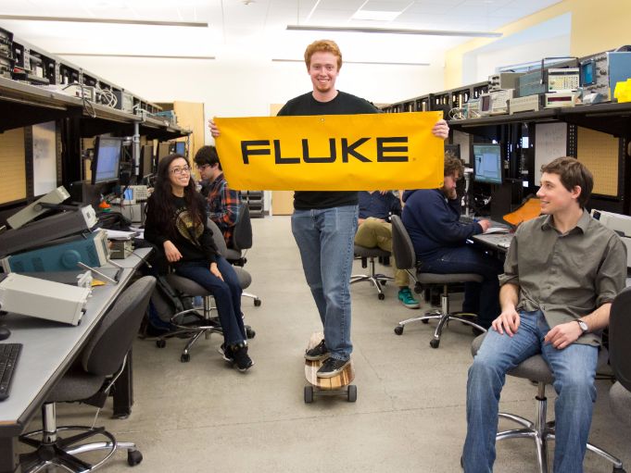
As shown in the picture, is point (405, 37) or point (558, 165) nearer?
point (558, 165)

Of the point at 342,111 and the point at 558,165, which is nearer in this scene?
the point at 558,165

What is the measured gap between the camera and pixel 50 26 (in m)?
8.41

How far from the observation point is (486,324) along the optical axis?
12.3 ft

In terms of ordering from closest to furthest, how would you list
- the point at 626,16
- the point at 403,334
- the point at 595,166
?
the point at 595,166
the point at 403,334
the point at 626,16

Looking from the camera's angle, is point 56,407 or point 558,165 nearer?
point 558,165

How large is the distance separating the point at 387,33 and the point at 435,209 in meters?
6.01

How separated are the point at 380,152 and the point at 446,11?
5755mm

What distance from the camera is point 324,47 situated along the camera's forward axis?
2.61 meters

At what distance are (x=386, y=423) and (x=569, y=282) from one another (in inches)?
39.5

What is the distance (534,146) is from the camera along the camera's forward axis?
389 centimetres

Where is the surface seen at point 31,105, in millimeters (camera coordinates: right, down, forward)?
(-1294, -597, 2783)

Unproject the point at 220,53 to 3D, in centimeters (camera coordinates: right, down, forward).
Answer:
(-163, -313, 1034)

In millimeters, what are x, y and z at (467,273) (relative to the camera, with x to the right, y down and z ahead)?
(899, 219, 3564)

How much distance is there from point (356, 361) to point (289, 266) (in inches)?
111

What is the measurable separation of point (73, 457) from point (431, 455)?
131 cm

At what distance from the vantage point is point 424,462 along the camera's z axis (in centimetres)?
227

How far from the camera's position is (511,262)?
7.61 ft

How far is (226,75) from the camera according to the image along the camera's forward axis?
11294mm

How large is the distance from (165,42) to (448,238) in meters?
7.33

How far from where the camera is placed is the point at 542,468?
2.13 metres

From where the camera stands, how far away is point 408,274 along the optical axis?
15.7 feet

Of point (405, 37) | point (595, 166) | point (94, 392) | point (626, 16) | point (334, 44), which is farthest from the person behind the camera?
point (405, 37)
